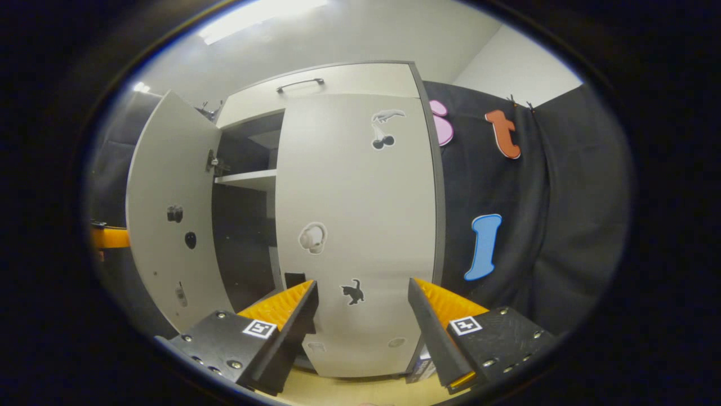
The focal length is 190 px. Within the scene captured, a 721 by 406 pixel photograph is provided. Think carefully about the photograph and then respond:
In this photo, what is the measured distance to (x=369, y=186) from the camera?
0.264 meters

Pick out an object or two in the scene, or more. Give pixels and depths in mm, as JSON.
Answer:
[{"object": "shelf", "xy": [247, 180], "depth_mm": 368}, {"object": "handle", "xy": [300, 83], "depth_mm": 312}]

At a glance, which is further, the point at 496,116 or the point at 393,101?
the point at 496,116

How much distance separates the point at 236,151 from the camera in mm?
410

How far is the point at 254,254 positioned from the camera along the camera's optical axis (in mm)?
501

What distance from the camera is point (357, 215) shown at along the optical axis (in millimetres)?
263

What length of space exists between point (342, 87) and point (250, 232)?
52.9 cm

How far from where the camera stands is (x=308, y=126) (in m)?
0.264

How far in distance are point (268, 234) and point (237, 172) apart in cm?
27.5

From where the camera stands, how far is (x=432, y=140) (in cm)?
27.5

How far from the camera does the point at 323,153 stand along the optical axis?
0.264m

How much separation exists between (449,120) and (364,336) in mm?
791

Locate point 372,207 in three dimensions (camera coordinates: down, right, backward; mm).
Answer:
(0, 16, -263)

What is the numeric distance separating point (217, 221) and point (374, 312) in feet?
1.402

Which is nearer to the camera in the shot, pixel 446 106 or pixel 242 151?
pixel 242 151

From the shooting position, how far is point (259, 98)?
320 mm

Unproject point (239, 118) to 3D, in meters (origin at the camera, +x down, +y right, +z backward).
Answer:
(-0.252, -0.305, -0.322)

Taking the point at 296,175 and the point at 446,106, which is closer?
the point at 296,175
